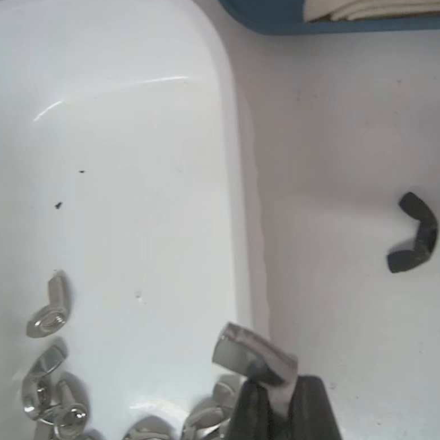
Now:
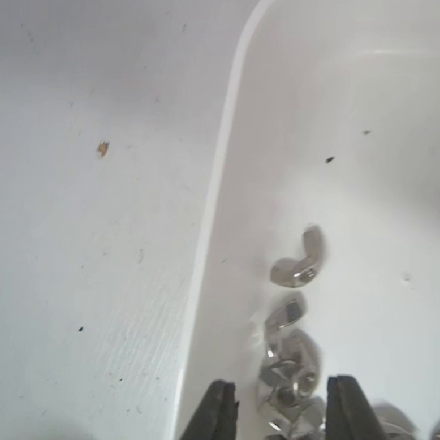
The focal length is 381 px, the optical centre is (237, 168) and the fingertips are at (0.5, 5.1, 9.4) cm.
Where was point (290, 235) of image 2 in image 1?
[38, 286]
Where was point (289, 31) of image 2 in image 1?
out of view
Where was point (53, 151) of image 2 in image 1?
out of view
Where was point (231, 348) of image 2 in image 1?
out of view
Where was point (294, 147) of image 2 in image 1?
[23, 203]
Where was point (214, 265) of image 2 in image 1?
out of view
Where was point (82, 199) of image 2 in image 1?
out of view
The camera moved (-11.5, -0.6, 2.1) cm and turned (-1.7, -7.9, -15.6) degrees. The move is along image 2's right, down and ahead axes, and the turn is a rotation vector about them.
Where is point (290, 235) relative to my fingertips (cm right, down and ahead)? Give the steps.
Match in image 1: (38, 286)
Lens distortion: small
With the camera's turn undone = (38, 286) rotated by (1.7, 7.9, 15.6) degrees = (81, 220)
Parallax in x = 81 - 290 = -209 px
Pixels from centre = 81 - 237 = -156 px
Depth = (focal length * move right - pixels from centre * move ahead) / parallax = (381 * (-11.5) - (-156) * 2.1) / (-209) = (-4381.5 - (-327.6)) / (-209) = -4053.9 / (-209) = 19.4 cm
Right of the camera ~ 2.7 cm
Down from the camera ~ 3.2 cm
From the fingertips = (right, down, depth) - fingertips = (2.7, 3.2, 19.4) - (0.5, 5.1, 9.4) = (2.2, -1.9, 10.0) cm
Would closing now pinch that exact spot? no
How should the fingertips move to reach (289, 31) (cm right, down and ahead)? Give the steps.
Match in image 1: out of view, so can't triangulate
Estimated depth ~ 17.0 cm
Right of the camera ~ 2.3 cm
Down from the camera ~ -5.7 cm
From the fingertips = (right, down, depth) - fingertips = (2.3, -5.7, 17.0) - (0.5, 5.1, 9.4) = (1.8, -10.8, 7.6) cm
Would closing now pinch that exact spot? no
